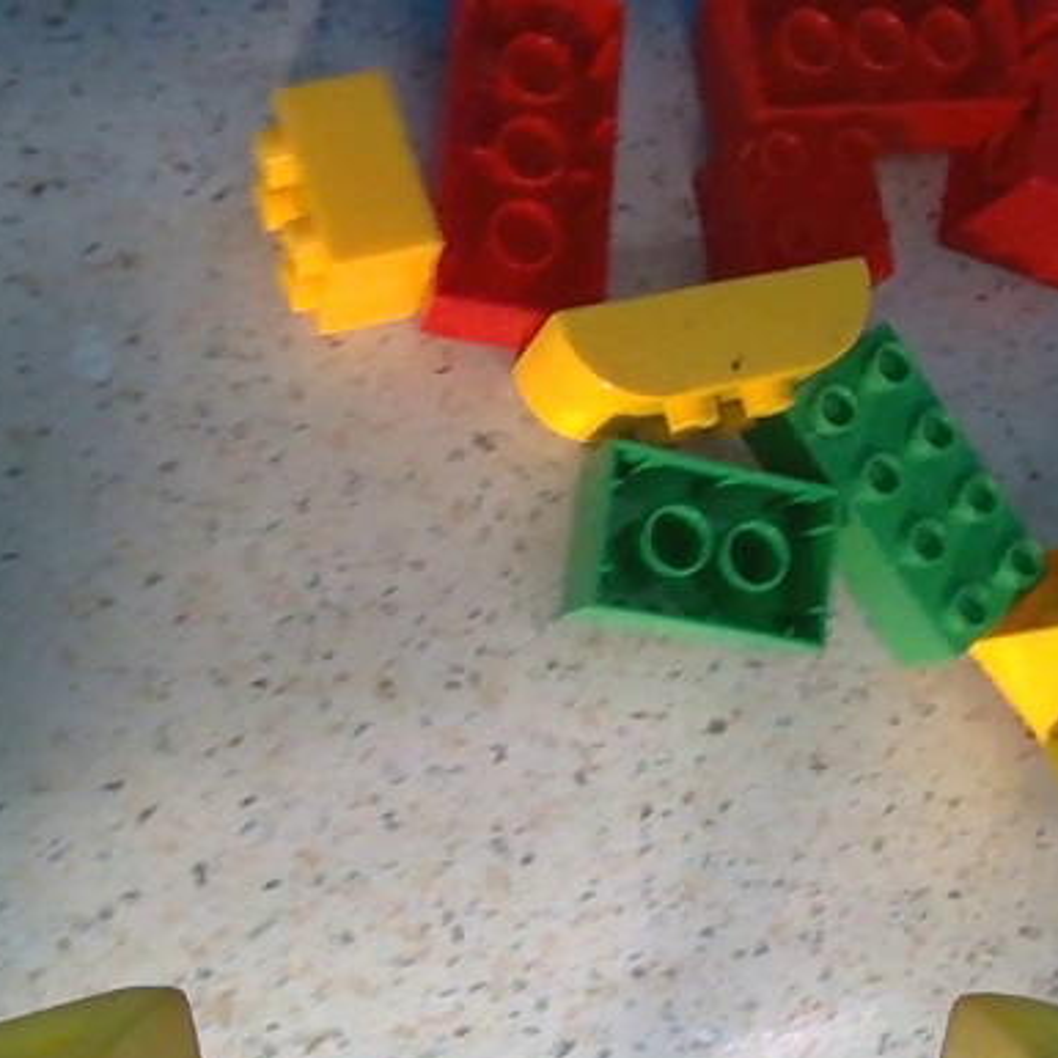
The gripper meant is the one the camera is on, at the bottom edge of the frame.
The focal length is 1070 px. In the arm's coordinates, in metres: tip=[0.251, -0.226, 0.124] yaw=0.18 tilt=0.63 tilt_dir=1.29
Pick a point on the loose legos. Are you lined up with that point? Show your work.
Loose legos: at (718, 537)
Going straight down, the gripper lands at: (387, 887)
Gap right in the picture ≈ 0.059 m
Gap up in the picture ≈ 0.066 m
Picture right, in the arm's axes = (cos(yaw), sin(yaw)) = (cos(0.18), sin(0.18)) = (0.984, 0.179)
Picture up, in the arm's axes = (-sin(yaw), cos(yaw)) = (-0.179, 0.984)
Move = gap right · picture right + gap up · picture up = 0.059 · (0.984, 0.179) + 0.066 · (-0.179, 0.984) = (0.046, 0.076) m
New position = tip + move = (0.251, -0.226) + (0.046, 0.076) = (0.297, -0.150) m
Length of the move = √(0.046² + 0.076²) = 0.089 m
Lined up (within 0.02 m)? 0.089 ≥ 0.02, so no
